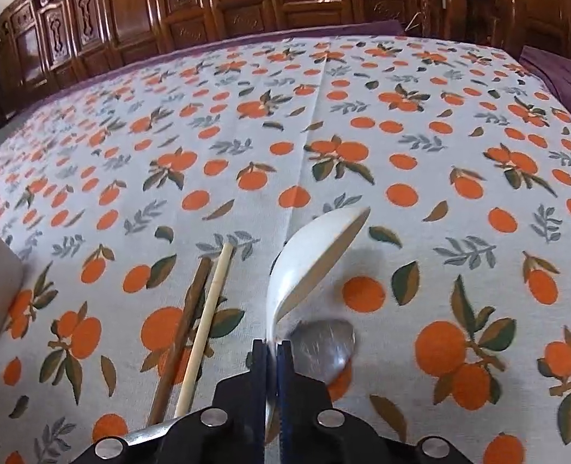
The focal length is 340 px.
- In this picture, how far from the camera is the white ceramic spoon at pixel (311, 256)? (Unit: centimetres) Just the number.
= 13.2
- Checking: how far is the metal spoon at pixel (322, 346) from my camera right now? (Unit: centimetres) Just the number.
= 14.2
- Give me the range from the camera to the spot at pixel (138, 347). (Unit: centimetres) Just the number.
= 15.6
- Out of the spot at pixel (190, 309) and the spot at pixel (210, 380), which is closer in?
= spot at pixel (210, 380)
